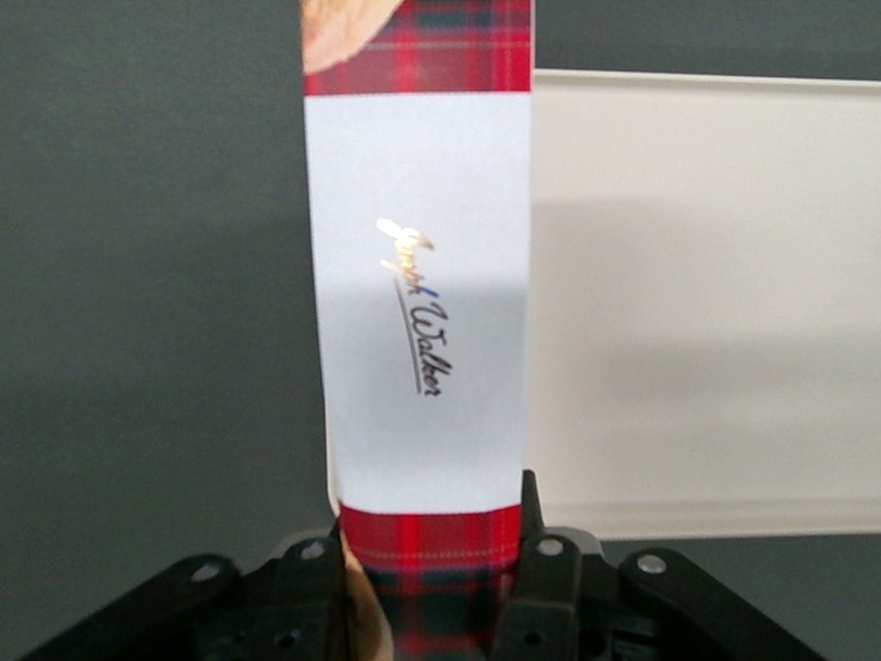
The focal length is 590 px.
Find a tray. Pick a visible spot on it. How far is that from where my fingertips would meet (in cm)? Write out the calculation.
Where the fingertips would meet: at (440, 493), depth ≈ 16.3 cm
Tray: at (752, 313), depth ≈ 36.1 cm
Ahead = object depth - fingertip depth = 36.1 - 16.3 = 19.8 cm
Right of the fingertips ≈ 17.7 cm
Down from the fingertips ≈ -4.7 cm
Distance = √(ahead² + right² + down²) = √(19.8² + 17.7² + (-4.7)²) = 27.0 cm
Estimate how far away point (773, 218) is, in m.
0.35
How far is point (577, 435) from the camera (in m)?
0.36
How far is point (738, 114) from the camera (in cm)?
34.2
